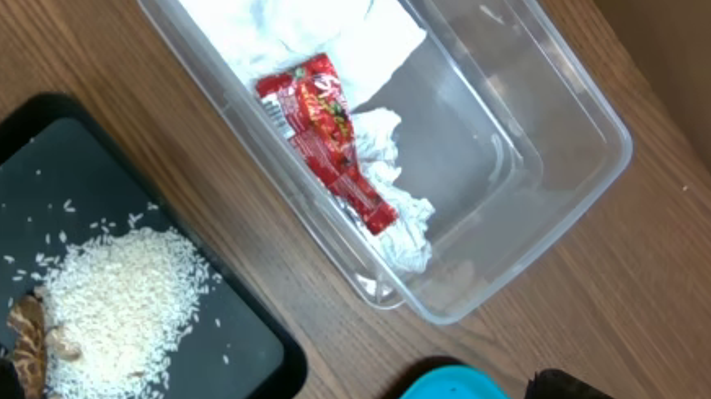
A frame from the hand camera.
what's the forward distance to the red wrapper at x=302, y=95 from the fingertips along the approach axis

12.0 in

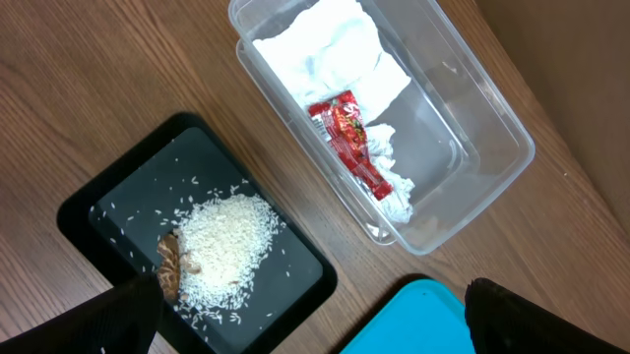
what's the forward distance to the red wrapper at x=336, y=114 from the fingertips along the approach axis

11.9 in

